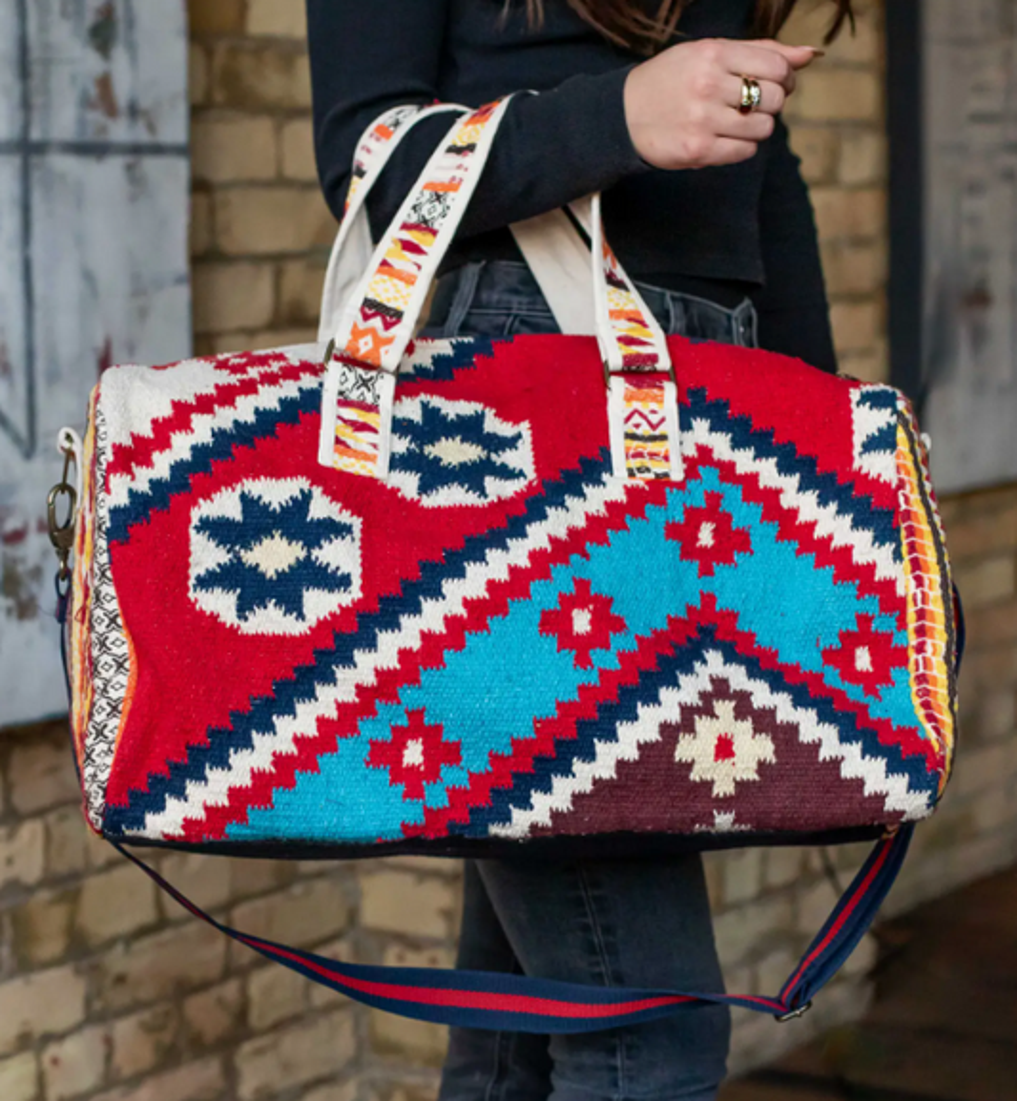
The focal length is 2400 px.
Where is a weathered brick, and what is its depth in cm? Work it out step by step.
Location: (159, 966)
Edge pixels: (94, 987), (226, 943)
Size in the image = sqrt((226 - 94)^2 + (987 - 943)^2) = 139 px
True size: about 11.6 cm
Depth = focal length * true size / size in the image = 2400 * 11.6 / 139 = 200.3 cm
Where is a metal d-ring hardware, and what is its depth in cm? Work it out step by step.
Location: (67, 523)
Edge pixels: (62, 581), (65, 447)
Size in the image = sqrt((65 - 62)^2 + (581 - 447)^2) = 134 px
True size: about 7.7 cm
Depth = focal length * true size / size in the image = 2400 * 7.7 / 134 = 137.9 cm
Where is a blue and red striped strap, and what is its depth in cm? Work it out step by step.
Location: (575, 998)
Edge pixels: (151, 878), (850, 953)
Size in the image = sqrt((850 - 151)^2 + (953 - 878)^2) = 703 px
True size: about 40.5 cm
Depth = focal length * true size / size in the image = 2400 * 40.5 / 703 = 138.3 cm
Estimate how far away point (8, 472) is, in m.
1.763
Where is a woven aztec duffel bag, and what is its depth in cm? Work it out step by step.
Location: (506, 605)
Edge pixels: (63, 544), (956, 659)
Size in the image = sqrt((956 - 63)^2 + (659 - 544)^2) = 900 px
True size: about 49.0 cm
Depth = focal length * true size / size in the image = 2400 * 49.0 / 900 = 130.7 cm
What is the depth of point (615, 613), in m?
1.302
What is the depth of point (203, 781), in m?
1.260
